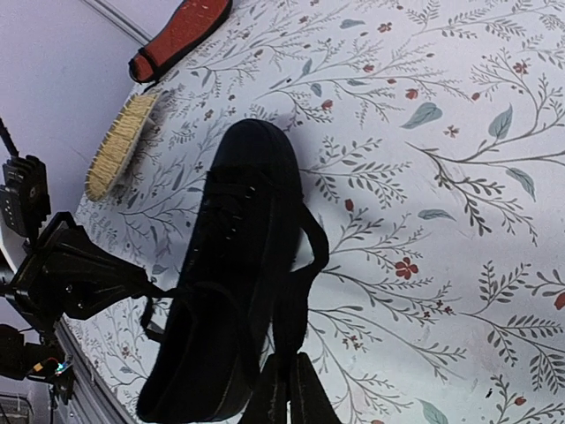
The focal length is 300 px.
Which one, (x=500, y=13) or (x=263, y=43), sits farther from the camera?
(x=263, y=43)

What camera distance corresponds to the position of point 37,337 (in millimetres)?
518

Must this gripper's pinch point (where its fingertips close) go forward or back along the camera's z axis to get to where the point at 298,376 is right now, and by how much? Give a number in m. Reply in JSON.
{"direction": "back", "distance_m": 0.018}

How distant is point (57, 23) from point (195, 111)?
0.542 meters

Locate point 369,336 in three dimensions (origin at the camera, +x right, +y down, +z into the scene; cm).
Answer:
(5.3, 7.9, 17.1)

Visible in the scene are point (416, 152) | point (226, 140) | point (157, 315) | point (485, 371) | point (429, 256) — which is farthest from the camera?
point (157, 315)

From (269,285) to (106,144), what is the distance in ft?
1.552

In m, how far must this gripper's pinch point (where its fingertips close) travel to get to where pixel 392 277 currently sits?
0.108

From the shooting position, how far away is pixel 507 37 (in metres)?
0.177

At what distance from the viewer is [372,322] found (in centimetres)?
17.4

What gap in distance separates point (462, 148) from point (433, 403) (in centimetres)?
16.3

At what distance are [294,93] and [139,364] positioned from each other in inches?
13.22

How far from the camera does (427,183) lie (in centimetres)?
18.5

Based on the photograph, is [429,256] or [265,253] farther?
[265,253]

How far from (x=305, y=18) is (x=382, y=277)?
1.085 feet

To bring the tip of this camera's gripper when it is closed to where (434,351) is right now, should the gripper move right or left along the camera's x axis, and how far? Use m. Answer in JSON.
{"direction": "right", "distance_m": 0.086}

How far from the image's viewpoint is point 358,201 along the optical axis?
8.24 inches

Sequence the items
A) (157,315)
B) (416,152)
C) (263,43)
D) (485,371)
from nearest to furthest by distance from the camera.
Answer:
(485,371) < (416,152) < (157,315) < (263,43)

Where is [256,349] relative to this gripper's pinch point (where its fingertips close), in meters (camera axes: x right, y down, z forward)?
(-0.021, 0.046, 0.104)

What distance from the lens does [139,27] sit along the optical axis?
642 millimetres

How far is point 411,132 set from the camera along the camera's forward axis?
20.3cm

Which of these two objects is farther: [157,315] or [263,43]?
[263,43]

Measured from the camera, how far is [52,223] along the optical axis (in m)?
0.213

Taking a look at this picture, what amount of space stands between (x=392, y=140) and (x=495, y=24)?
159 millimetres

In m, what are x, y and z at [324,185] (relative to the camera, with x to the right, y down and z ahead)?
(0.031, -0.020, 0.231)

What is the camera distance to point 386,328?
168mm

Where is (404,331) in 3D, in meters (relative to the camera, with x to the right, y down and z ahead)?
(0.073, 0.073, 0.161)
